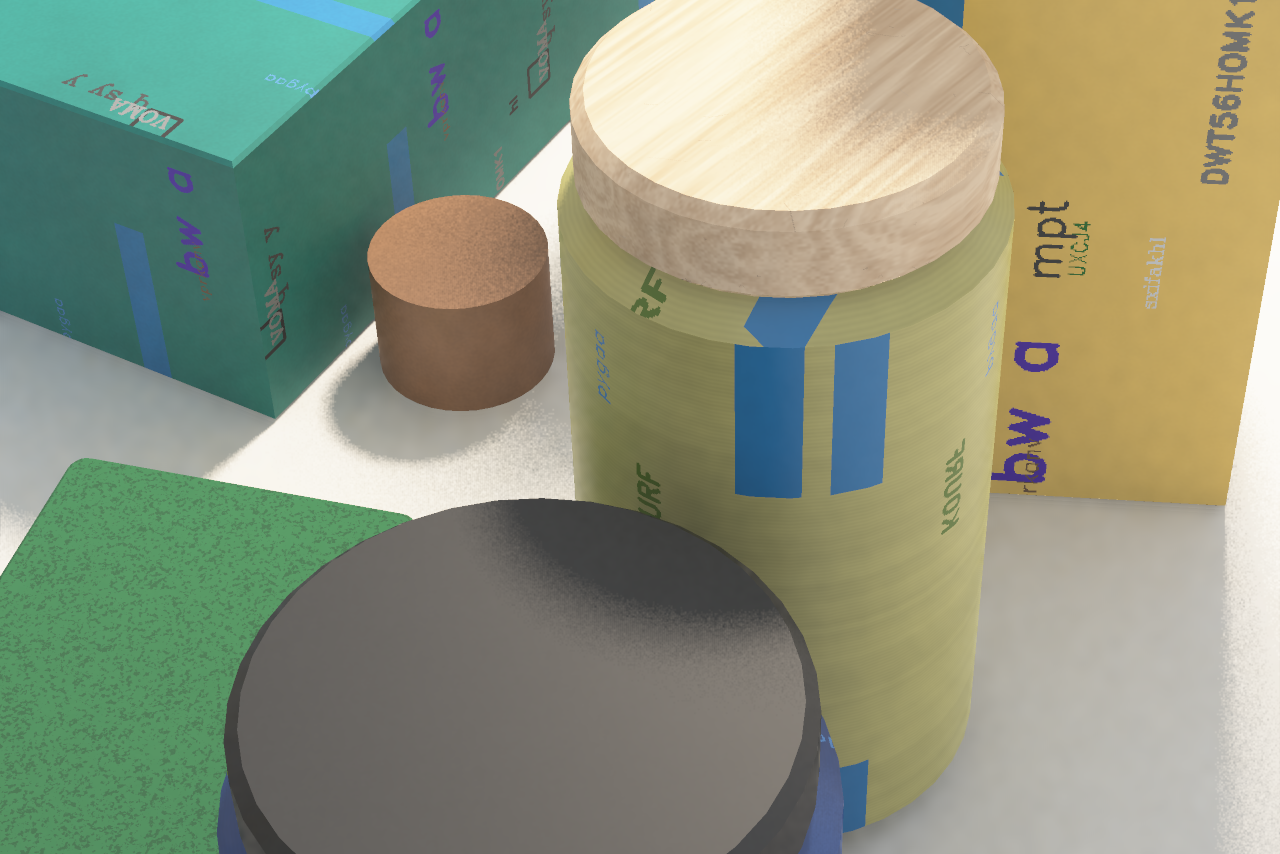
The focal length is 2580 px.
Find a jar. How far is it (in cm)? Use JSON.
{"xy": [802, 333], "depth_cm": 35.2}
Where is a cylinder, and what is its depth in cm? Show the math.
Pixel: (462, 302)
Edge pixels: (454, 196), (468, 410)
Apparent span = √((468 - 454)² + (410 - 196)²) = 214 px
True span ≈ 4.4 cm
Depth = focal length · true span / apparent span = 2580 · 4.4 / 214 = 53.0 cm
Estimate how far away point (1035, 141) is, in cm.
43.4
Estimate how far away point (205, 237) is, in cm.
48.6
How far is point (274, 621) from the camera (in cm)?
34.3
